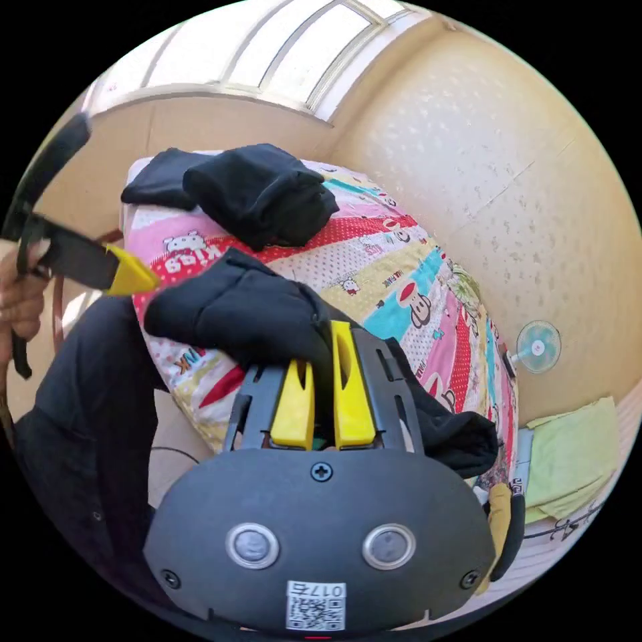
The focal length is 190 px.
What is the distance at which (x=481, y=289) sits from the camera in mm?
1186

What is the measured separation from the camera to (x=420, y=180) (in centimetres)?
111.1

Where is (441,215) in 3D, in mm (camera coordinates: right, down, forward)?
(964, -881, 1158)

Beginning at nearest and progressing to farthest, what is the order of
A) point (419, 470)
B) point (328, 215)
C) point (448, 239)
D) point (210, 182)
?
1. point (419, 470)
2. point (210, 182)
3. point (328, 215)
4. point (448, 239)

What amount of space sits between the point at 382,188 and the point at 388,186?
5.5 centimetres

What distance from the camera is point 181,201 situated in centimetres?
30.6

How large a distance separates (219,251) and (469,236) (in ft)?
5.46

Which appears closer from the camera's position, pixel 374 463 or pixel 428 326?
pixel 374 463

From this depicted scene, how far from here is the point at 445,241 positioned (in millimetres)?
1231

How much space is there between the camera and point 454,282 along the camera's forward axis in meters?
1.02

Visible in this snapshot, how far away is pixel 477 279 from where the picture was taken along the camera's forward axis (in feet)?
3.85

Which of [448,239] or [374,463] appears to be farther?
[448,239]

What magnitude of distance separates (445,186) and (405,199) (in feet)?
1.20

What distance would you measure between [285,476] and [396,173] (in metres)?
1.88

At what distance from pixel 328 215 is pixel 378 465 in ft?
1.87

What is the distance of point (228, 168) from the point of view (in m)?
0.27

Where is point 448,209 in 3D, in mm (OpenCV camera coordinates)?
(1008, -915, 1097)

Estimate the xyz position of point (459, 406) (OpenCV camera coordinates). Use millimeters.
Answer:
(451, 265, 476)

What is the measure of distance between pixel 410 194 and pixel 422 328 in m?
1.33

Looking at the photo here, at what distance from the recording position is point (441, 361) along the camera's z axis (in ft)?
1.77

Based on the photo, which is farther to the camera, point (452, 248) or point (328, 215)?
point (452, 248)

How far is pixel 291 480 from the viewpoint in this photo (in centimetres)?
4.1

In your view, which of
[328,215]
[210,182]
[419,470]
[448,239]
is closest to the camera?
[419,470]
